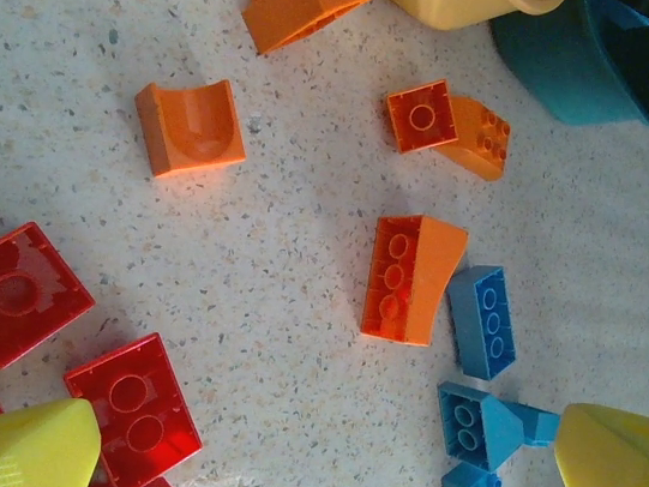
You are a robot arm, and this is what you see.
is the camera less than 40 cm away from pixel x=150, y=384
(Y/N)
Y.
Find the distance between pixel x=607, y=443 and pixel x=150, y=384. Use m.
0.136
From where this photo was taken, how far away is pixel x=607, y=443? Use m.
0.077
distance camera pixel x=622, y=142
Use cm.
45.5
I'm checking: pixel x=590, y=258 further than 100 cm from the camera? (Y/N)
N.
